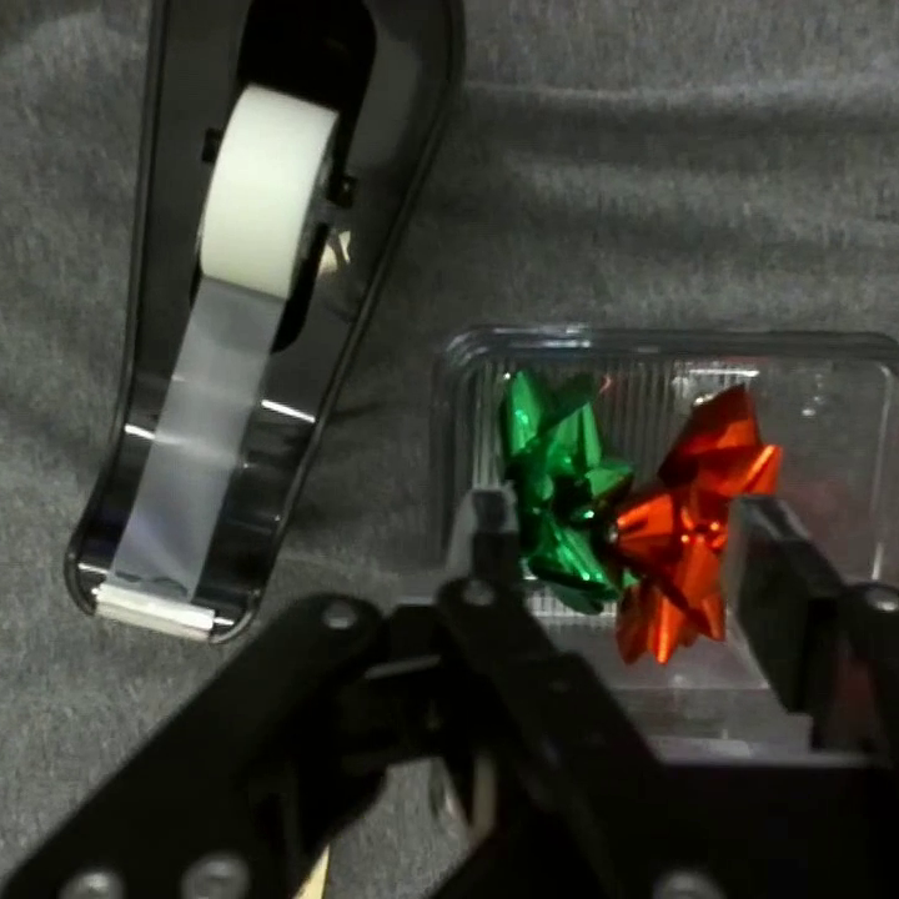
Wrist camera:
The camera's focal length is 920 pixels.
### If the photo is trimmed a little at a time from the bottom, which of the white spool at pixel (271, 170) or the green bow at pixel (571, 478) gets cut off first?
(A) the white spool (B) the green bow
B

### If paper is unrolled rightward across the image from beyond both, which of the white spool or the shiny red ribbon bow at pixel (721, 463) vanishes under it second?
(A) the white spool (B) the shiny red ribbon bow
B

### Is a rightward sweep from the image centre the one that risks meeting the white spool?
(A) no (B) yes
A

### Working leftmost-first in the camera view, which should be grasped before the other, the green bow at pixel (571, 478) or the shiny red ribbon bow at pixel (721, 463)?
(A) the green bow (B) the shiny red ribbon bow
A

